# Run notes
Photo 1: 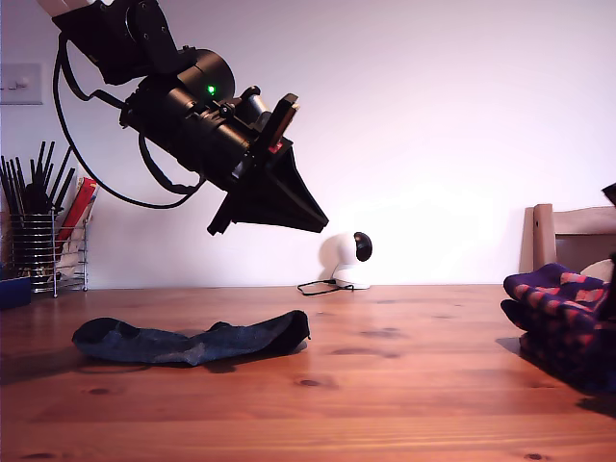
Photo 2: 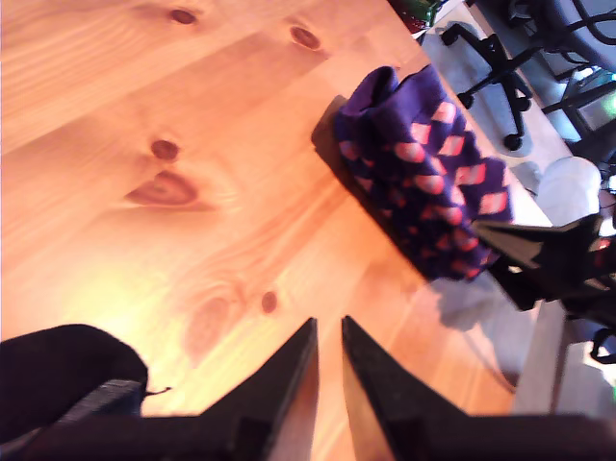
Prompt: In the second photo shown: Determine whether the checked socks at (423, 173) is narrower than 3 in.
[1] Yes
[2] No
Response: [2]

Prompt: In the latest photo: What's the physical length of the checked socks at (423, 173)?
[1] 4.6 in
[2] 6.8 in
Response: [2]

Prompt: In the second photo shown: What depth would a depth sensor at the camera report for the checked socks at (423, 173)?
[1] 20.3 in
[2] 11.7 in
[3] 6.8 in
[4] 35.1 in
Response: [2]

